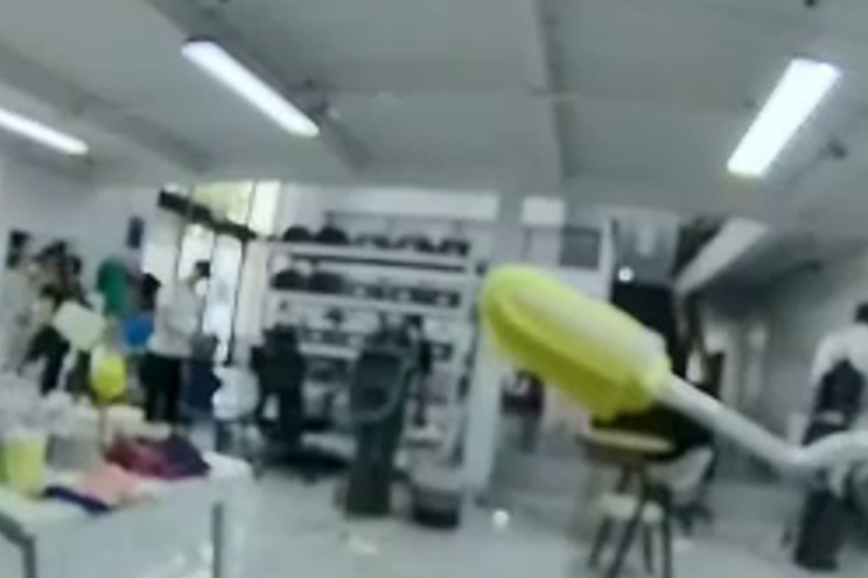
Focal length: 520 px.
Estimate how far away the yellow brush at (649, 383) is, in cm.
22.9
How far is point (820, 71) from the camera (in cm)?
178.2
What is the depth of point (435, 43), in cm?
275.9
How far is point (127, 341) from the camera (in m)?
1.02
